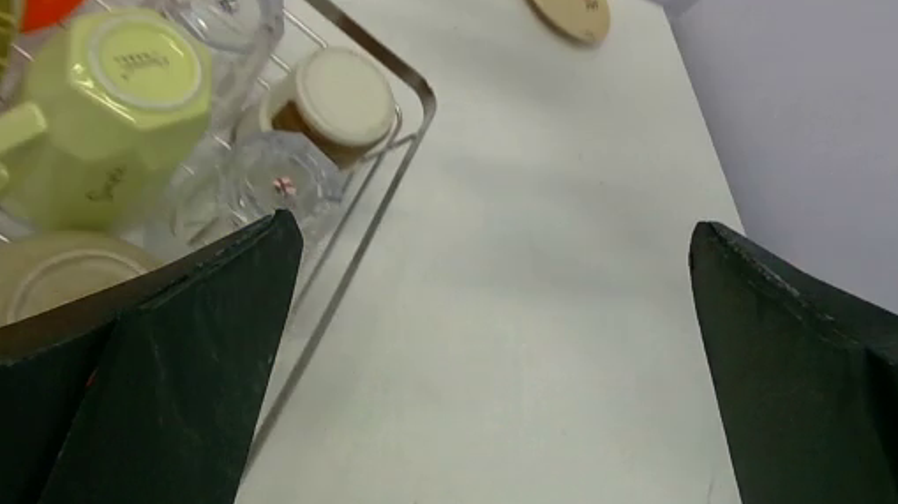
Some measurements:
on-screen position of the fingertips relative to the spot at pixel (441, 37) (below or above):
Below.
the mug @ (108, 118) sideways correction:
0.167 m to the left.
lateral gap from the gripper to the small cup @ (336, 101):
0.102 m to the left.
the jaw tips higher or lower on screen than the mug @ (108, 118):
Lower.
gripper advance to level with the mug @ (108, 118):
0.108 m.
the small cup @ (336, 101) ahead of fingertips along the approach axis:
0.191 m.
